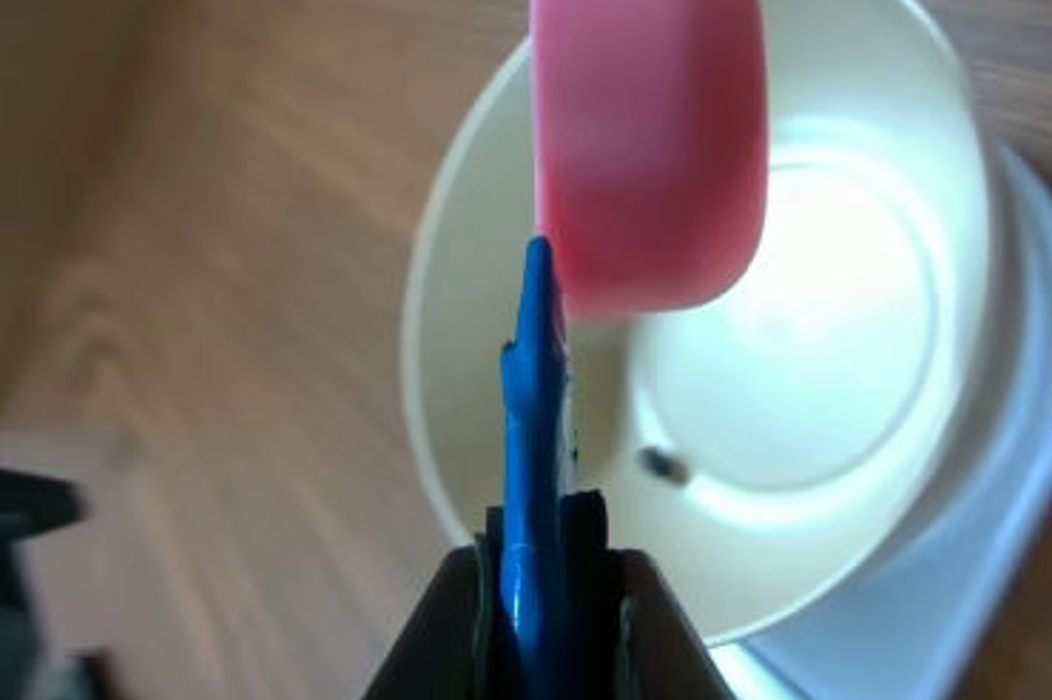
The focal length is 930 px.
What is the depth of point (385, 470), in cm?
43.5
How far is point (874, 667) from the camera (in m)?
0.234
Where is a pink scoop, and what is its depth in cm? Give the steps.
Position in the image: (643, 7)
Edge pixels: (536, 106), (766, 97)
Span in the image = sqrt((766 - 536)^2 + (106 - 97)^2) = 230 px
True span: about 3.3 cm
Depth = focal length * true span / span in the image = 930 * 3.3 / 230 = 13.3 cm
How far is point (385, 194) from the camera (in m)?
0.489
